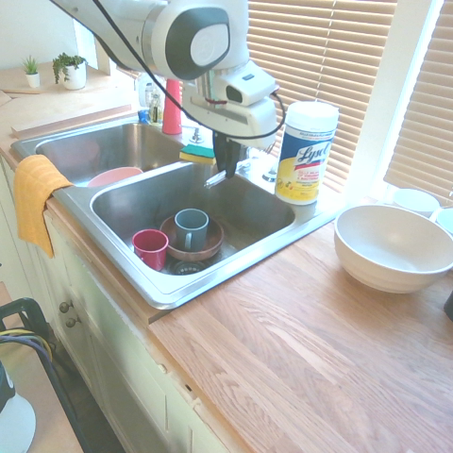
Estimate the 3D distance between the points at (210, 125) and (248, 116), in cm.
10.1
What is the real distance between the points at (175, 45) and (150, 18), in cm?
5.1
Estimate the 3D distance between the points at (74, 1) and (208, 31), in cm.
16.4
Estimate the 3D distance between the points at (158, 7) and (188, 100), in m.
0.217
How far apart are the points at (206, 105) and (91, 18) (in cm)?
23.2
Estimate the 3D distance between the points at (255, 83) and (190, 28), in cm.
13.8
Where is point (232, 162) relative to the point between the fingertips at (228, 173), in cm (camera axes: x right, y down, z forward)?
0.3, -1.5, -3.1
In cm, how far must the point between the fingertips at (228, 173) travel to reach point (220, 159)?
3.6
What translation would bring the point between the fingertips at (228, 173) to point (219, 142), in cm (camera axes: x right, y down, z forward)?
-2.3, -4.8, -4.4
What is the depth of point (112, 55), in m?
0.534
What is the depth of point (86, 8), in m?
0.462
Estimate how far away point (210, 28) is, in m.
0.454
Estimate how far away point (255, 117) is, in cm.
54.4
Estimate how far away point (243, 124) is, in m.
0.581
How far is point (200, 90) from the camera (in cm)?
58.0
